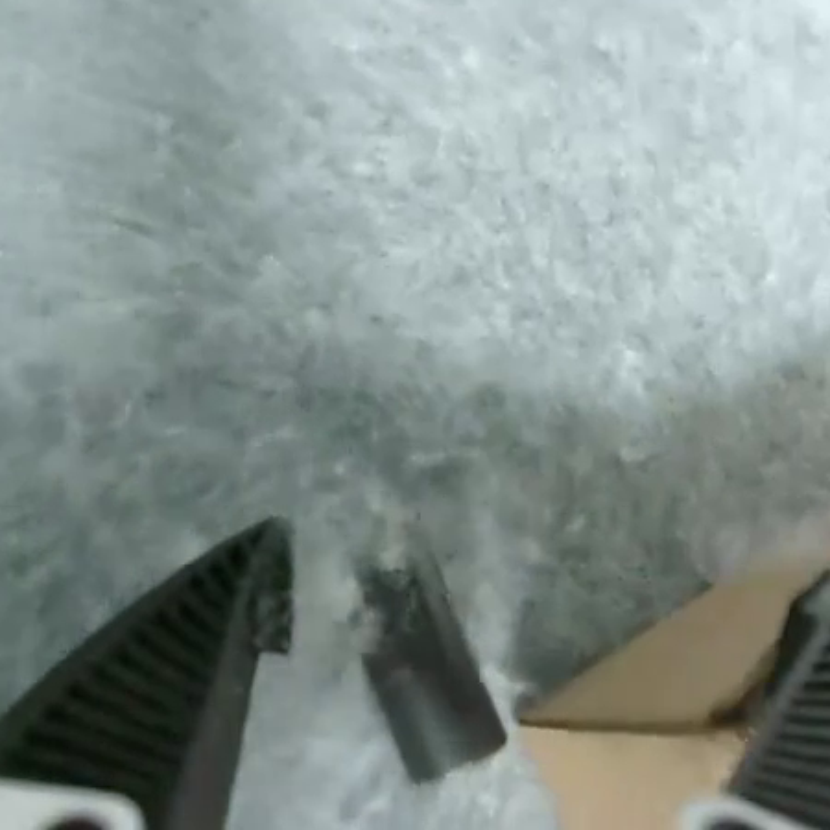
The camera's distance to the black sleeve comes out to five inches.
